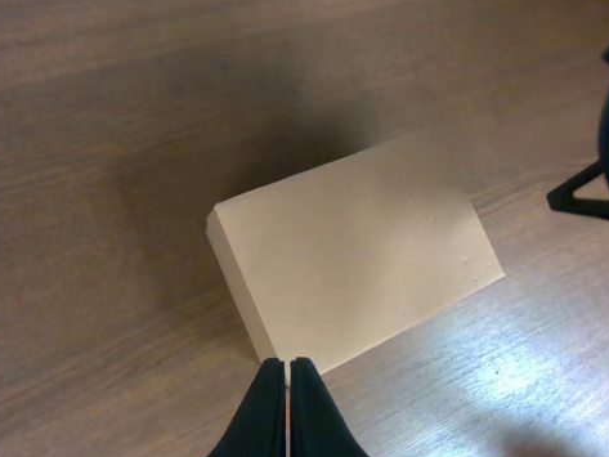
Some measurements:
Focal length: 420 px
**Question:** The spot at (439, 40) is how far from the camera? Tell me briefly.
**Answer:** Somewhere near 19.9 inches.

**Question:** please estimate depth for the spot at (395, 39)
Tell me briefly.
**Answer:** 19.2 inches or so.

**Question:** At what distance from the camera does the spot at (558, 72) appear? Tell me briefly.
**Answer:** Somewhere near 21.7 inches.

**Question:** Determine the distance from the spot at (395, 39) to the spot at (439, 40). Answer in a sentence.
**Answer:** That's roughly 2.4 inches.

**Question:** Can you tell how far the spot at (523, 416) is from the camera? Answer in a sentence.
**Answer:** Its depth is about 17.2 inches.

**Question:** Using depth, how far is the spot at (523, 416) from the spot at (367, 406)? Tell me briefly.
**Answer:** ~6.9 inches

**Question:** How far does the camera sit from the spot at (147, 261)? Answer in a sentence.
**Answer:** It's about 14.3 inches away.

